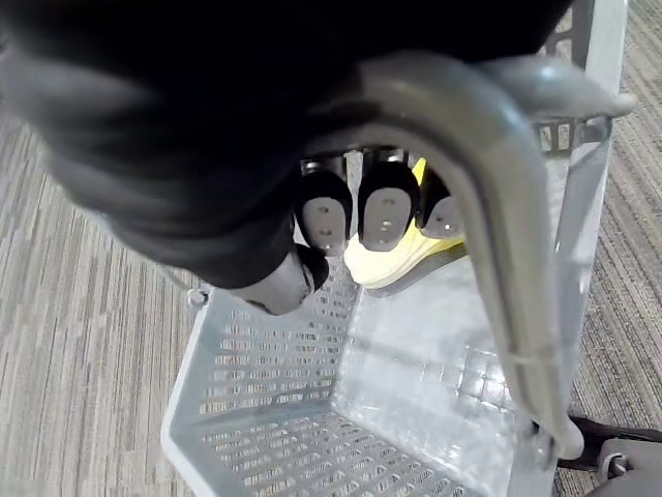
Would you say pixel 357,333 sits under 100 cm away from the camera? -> yep
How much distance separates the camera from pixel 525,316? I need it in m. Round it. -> about 0.08 m
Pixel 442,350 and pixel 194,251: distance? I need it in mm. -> about 361 mm
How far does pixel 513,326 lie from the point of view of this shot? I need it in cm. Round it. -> about 8 cm
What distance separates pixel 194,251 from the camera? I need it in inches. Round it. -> about 3 in
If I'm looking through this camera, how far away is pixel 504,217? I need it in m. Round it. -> about 0.06 m
